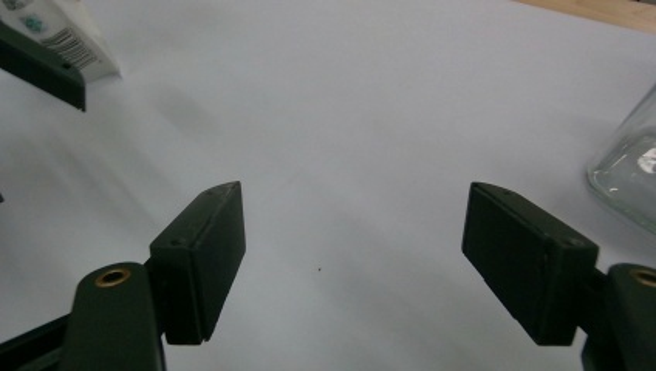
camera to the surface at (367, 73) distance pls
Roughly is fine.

approximately 0.26 meters

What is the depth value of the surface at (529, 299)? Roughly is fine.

approximately 0.07 meters

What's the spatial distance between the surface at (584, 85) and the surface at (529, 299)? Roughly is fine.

approximately 0.22 meters

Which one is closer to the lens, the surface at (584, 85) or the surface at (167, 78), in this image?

the surface at (584, 85)

